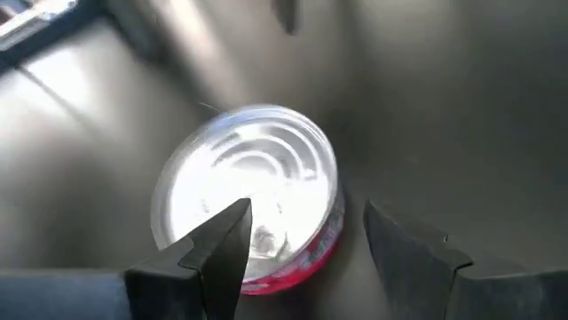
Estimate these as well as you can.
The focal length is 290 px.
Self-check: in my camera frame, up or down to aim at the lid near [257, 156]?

Up

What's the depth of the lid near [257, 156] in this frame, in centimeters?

~13 centimeters

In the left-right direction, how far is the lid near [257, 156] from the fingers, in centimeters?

2 centimeters left

